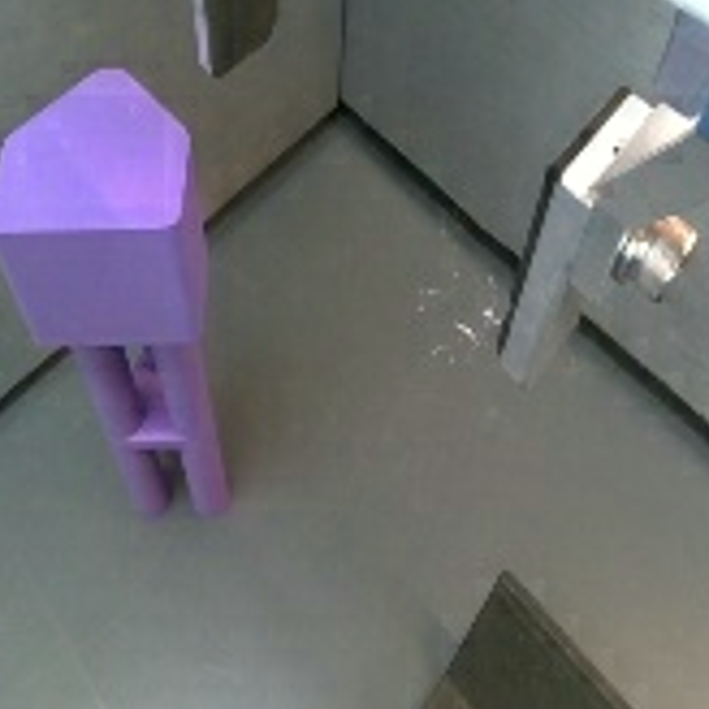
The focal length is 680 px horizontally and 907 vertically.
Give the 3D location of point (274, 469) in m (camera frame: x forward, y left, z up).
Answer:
(0.310, 0.037, -0.039)

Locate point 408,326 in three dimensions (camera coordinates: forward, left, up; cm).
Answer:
(34.6, -2.7, 1.1)

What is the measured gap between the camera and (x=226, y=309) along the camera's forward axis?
1.137ft

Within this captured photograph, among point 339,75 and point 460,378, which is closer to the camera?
point 460,378

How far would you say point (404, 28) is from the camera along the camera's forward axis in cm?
38.0

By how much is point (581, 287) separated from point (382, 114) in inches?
11.42

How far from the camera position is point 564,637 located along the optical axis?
24.6 cm

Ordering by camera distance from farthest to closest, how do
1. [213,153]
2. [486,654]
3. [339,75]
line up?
[339,75] → [213,153] → [486,654]

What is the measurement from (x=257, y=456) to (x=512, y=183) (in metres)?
0.17

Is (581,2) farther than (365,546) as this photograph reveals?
Yes

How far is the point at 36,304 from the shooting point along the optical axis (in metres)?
0.19

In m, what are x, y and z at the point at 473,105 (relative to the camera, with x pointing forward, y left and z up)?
(0.362, -0.064, 0.100)

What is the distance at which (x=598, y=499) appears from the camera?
0.31 m

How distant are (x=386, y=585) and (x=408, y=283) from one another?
0.402 feet

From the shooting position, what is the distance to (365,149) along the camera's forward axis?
0.40 meters

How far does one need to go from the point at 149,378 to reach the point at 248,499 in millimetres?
66

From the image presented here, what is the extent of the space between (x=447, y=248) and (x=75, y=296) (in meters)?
0.23

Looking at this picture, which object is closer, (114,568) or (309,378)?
(114,568)

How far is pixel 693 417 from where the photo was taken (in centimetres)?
32.9

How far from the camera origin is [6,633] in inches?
10.77

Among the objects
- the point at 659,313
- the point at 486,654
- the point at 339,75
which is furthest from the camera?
the point at 339,75

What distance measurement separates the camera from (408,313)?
349 millimetres

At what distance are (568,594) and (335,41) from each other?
10.28 inches
